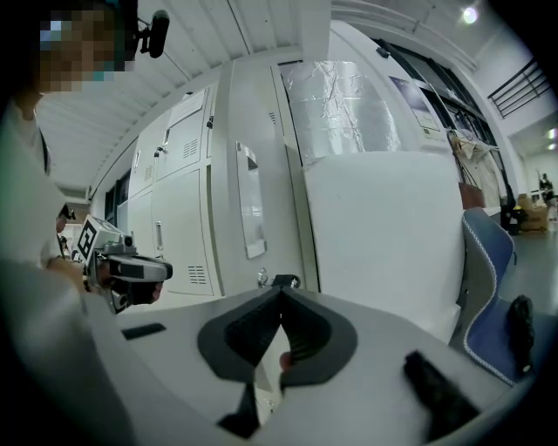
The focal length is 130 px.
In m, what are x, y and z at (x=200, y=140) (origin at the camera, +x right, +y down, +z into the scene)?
(-0.288, -0.295, 0.393)

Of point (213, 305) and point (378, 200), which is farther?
point (378, 200)

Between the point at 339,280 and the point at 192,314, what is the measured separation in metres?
0.28

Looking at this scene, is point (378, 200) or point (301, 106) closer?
point (378, 200)

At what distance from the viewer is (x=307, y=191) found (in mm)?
273

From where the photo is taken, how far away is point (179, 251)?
0.39m

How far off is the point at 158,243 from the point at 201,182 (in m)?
0.32

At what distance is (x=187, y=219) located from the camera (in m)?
0.39

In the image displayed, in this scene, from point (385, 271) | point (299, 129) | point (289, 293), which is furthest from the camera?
point (299, 129)

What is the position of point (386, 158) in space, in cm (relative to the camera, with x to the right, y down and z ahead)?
(25.6, -15.2, 24.4)

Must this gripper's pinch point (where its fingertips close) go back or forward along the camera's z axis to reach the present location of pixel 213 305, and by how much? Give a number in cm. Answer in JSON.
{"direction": "back", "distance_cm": 3.8}

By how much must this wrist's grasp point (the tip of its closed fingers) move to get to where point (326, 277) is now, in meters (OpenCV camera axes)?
(0.107, 0.066, 0.152)

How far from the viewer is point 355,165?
0.841 ft

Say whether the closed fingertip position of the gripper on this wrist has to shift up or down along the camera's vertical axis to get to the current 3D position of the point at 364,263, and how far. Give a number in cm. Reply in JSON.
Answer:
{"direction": "down", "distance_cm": 3.7}

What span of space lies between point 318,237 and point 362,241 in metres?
0.10

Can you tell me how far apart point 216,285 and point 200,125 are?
1.908 feet

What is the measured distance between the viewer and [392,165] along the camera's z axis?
0.24 metres

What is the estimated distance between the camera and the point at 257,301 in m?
0.08

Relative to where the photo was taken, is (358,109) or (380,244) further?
(358,109)

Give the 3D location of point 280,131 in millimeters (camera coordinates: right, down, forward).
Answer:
(3, -263, 339)

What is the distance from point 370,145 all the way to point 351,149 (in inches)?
2.95

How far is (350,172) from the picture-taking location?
0.26 metres

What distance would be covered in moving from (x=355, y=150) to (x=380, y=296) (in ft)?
1.32

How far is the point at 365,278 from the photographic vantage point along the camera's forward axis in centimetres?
24.4

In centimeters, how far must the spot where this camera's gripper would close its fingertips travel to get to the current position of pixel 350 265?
21.8

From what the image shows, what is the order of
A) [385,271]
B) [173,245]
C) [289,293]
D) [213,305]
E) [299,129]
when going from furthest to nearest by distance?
[173,245]
[299,129]
[385,271]
[289,293]
[213,305]

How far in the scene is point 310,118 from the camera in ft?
1.15
